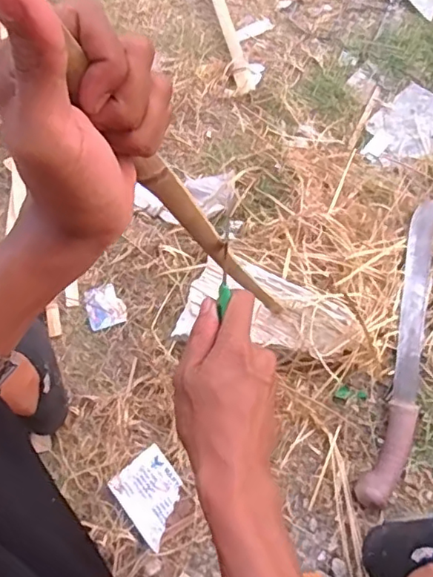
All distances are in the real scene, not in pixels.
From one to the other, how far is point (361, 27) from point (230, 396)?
2.643ft

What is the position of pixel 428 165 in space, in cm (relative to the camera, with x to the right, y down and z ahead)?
(31.4, -18.2, 80.5)

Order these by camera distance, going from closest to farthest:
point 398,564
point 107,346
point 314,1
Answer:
point 398,564 → point 107,346 → point 314,1

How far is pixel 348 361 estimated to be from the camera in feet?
2.280

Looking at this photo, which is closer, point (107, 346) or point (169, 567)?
point (169, 567)

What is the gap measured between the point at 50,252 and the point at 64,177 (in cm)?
4.5

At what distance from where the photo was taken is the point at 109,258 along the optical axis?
790 mm

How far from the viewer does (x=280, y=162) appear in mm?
832

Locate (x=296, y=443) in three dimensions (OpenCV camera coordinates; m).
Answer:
(0.099, 0.191, 0.702)

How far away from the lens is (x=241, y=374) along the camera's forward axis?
0.369 m

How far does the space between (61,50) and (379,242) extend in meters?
0.627

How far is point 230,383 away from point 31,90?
235 millimetres

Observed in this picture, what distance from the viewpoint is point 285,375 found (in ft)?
2.356

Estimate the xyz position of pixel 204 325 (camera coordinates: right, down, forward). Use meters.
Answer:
(-0.009, 0.026, 0.399)

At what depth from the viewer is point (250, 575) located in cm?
31.6

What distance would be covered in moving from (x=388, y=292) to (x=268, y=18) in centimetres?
55.4

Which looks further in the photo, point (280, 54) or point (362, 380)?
point (280, 54)

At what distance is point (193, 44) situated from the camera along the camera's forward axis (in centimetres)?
91.9

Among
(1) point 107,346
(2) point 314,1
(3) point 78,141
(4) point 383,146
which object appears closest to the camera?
(3) point 78,141

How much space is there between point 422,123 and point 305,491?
0.578 m

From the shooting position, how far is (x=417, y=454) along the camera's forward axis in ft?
2.272

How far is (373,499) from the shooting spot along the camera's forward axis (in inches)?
26.32
